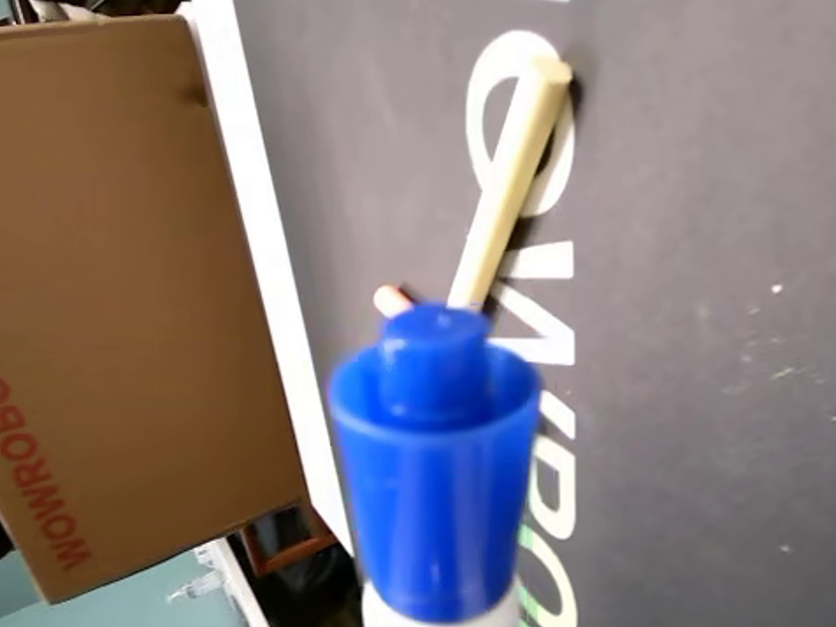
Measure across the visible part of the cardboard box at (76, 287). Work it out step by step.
Physical size ≈ 38.4 cm
Edges: (13, 26), (145, 567)
Size in the image = √((145 − 13)² + (567 − 26)²) = 557 px
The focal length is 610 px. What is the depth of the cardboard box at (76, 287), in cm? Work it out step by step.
Distance from the camera = focal length × physical size / size in the image = 610 × 38.4 / 557 = 42.1 cm
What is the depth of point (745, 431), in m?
0.11
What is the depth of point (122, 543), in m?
0.48
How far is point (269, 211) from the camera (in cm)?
31.7
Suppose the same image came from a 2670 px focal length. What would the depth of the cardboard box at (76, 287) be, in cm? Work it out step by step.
Distance from the camera = focal length × physical size / size in the image = 2670 × 38.4 / 557 = 184.1 cm
